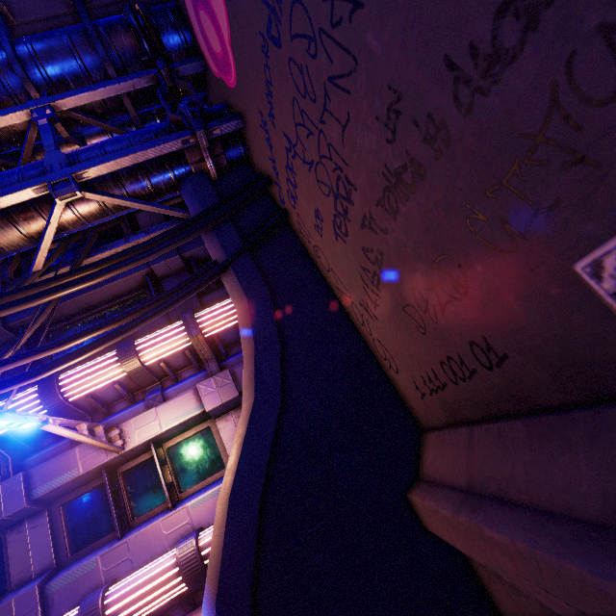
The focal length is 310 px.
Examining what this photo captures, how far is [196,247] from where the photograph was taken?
31.8 feet

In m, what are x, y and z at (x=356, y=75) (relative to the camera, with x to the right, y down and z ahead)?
(0.40, -1.90, 2.51)

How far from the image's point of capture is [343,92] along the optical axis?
2773 millimetres

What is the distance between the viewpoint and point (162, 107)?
8352 millimetres

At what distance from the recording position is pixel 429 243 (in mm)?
2602

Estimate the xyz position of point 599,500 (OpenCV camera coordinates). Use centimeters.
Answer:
(162, 107, 171)

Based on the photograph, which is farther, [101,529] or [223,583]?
[101,529]

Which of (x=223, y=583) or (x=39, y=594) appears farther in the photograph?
(x=39, y=594)

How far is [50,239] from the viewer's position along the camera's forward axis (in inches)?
228

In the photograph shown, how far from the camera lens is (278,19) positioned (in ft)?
10.6

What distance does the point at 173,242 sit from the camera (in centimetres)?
538

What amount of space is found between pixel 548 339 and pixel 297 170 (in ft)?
12.6

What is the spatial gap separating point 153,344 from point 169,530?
4.16m

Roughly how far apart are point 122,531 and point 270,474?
529 cm

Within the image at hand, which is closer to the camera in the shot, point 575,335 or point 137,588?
point 575,335

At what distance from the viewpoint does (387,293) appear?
3.70m

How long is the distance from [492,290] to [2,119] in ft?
28.9

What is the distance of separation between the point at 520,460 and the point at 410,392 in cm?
201

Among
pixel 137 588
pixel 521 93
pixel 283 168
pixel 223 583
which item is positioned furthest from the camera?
pixel 137 588

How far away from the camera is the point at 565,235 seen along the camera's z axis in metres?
1.60

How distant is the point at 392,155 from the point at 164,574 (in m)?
7.98

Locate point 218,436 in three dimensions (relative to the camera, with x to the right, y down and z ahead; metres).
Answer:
(-2.31, 3.30, 7.91)

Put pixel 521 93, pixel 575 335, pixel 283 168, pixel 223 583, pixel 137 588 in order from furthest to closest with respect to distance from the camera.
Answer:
pixel 137 588, pixel 283 168, pixel 223 583, pixel 575 335, pixel 521 93
